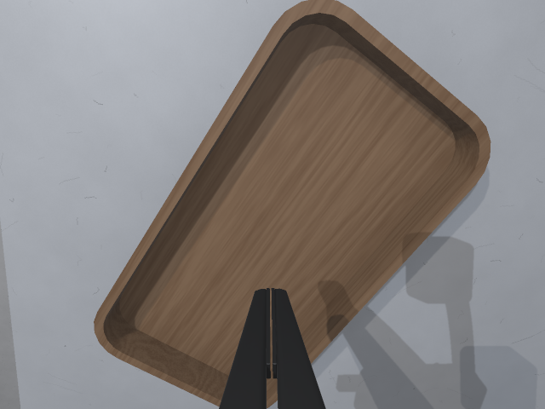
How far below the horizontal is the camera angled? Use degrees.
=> 71°.
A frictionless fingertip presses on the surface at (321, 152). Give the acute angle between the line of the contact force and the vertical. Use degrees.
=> 0°.
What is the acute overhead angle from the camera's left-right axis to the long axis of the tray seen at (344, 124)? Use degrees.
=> 55°.
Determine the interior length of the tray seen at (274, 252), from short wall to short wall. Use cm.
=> 25.5 cm.
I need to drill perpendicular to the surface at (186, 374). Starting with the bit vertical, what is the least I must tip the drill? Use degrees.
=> 90°.
